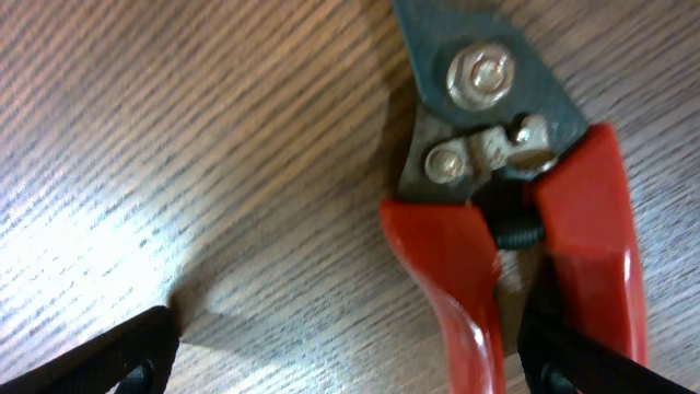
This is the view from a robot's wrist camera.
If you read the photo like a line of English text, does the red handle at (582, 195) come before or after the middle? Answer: After
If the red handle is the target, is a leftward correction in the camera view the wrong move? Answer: Yes
